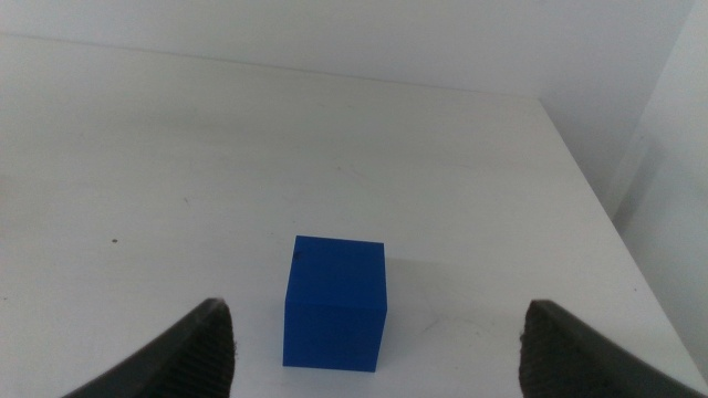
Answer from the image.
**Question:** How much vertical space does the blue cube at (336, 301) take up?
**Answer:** It stands 5.3cm high.

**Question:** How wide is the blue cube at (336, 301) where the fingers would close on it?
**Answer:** I'd say 4.8cm.

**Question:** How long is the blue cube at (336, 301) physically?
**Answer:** It's 6.8cm long.

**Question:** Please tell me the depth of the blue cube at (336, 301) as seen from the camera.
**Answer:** Looks like 23.9cm.

